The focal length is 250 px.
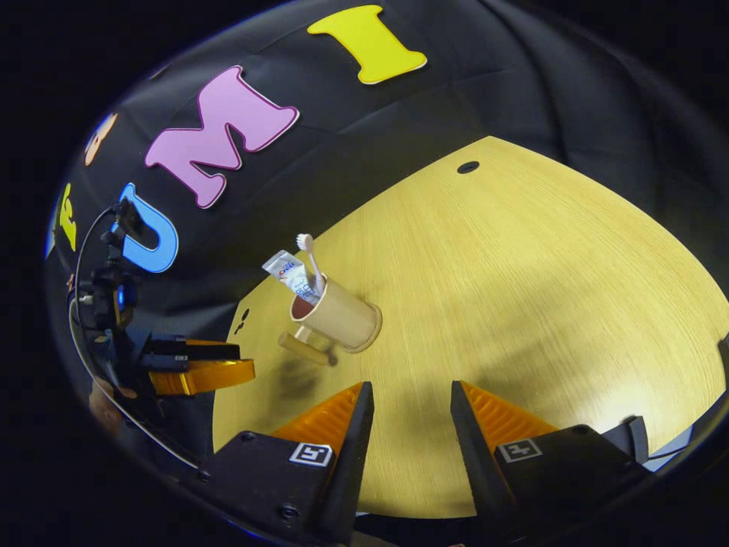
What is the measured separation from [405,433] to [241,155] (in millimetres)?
681

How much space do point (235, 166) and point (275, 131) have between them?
14.1 cm

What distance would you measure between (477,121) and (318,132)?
41.5 centimetres

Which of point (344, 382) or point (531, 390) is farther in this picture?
point (344, 382)

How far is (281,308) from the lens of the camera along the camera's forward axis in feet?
2.075

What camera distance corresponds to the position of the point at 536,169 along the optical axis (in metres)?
0.321

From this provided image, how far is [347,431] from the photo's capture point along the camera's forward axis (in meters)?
0.091

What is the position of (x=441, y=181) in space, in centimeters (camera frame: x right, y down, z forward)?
(16.8, -23.8, 49.9)

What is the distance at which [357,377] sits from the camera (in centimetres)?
32.1

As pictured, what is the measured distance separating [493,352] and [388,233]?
35.0 centimetres

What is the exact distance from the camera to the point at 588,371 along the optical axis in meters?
0.130

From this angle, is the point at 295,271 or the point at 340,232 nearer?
the point at 295,271

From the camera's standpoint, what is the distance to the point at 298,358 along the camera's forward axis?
0.446 m

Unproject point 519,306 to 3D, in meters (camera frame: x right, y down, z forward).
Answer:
(0.167, 0.040, 0.224)

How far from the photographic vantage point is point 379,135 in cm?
51.4

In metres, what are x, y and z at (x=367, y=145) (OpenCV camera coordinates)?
(-0.005, -0.360, 0.532)

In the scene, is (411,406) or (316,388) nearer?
(411,406)

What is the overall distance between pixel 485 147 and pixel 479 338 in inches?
21.18

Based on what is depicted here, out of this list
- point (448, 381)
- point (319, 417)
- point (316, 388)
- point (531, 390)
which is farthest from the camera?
point (316, 388)

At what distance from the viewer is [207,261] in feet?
2.328

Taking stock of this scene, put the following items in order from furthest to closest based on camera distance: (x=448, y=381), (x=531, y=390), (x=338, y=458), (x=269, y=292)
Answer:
(x=269, y=292)
(x=448, y=381)
(x=531, y=390)
(x=338, y=458)

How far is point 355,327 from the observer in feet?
1.094

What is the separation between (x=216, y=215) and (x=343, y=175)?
14.98 inches
